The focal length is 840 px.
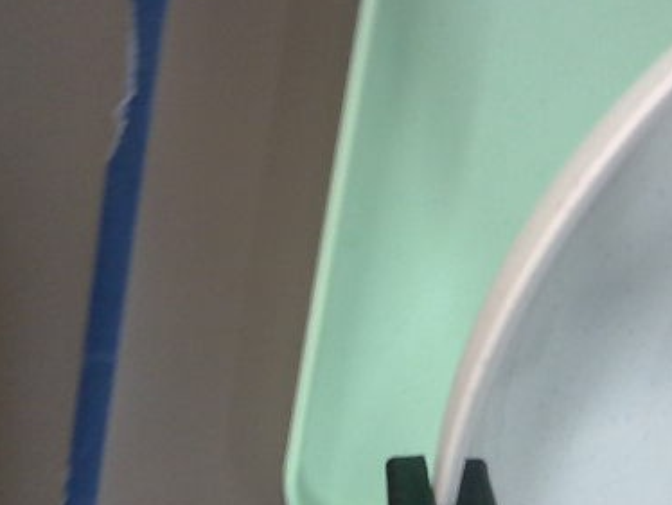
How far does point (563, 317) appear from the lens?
0.154 meters

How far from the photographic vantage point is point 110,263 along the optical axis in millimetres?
239

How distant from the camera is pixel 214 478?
0.266 meters

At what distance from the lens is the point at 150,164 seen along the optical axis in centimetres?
23.6

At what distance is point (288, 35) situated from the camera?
0.789 feet

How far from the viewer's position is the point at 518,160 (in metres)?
0.273

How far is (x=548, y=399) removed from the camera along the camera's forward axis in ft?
0.537

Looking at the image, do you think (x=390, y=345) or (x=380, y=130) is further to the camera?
(x=390, y=345)

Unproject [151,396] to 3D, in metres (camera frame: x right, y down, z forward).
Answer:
(-0.055, 0.043, 0.252)

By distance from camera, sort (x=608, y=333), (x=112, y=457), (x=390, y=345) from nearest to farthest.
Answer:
(x=608, y=333)
(x=112, y=457)
(x=390, y=345)

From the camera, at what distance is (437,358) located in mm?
282

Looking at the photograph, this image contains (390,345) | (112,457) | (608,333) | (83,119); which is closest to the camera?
(608,333)

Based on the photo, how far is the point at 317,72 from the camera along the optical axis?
0.806 ft

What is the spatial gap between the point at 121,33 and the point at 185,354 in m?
0.092

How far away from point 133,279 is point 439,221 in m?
0.096

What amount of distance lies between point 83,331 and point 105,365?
0.012 metres

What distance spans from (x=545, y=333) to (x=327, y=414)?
0.133 m

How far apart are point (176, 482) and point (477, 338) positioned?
0.516ft

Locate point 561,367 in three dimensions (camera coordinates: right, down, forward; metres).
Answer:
(0.044, 0.022, 0.162)

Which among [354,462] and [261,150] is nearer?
[261,150]

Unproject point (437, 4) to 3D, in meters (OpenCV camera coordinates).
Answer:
(0.030, -0.072, 0.250)

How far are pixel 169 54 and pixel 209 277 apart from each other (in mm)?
63

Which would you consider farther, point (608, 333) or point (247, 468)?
point (247, 468)
